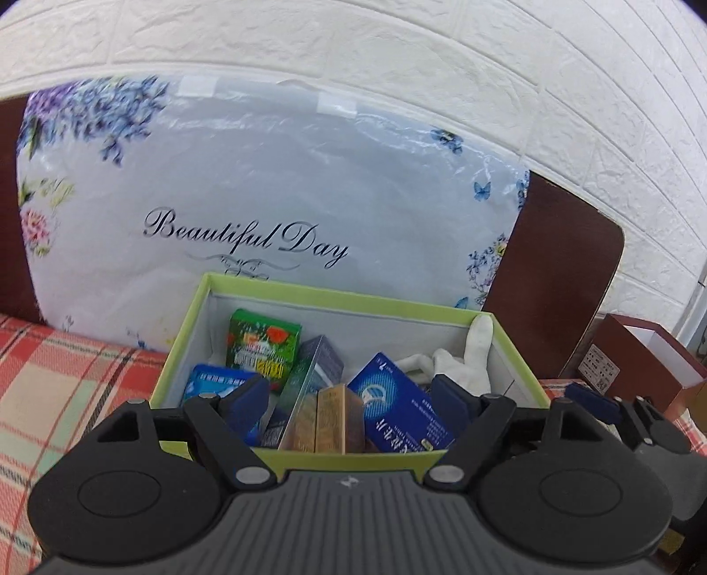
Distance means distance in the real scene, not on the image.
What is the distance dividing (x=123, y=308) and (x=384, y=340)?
0.260 meters

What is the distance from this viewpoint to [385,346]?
31.7 cm

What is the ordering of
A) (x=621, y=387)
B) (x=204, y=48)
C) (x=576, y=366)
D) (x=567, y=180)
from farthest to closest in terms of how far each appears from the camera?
(x=576, y=366), (x=621, y=387), (x=567, y=180), (x=204, y=48)

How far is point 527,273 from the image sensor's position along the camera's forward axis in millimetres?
312

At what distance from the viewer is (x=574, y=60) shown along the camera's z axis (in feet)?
0.702

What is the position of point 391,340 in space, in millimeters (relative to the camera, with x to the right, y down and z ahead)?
(42, 39, 314)

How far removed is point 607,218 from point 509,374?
0.769ft

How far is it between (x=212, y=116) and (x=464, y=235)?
23.1cm

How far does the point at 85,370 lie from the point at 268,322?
0.190m

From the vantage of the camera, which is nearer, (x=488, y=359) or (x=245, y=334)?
(x=245, y=334)

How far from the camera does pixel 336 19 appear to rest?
19.0cm

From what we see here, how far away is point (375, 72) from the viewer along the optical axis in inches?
8.63

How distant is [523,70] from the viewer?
0.732ft

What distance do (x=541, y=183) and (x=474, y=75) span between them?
0.396 ft

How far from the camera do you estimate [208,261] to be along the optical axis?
0.842 ft

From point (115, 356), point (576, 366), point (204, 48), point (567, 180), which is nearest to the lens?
point (204, 48)

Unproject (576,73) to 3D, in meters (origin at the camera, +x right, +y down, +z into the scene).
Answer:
(0.243, -0.241, 0.222)

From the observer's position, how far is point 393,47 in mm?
208

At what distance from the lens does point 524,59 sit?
21.6 cm

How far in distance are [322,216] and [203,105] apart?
0.129 m

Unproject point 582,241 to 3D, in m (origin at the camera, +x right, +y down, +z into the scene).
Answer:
(0.268, -0.067, 0.304)

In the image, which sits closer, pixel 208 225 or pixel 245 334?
pixel 208 225
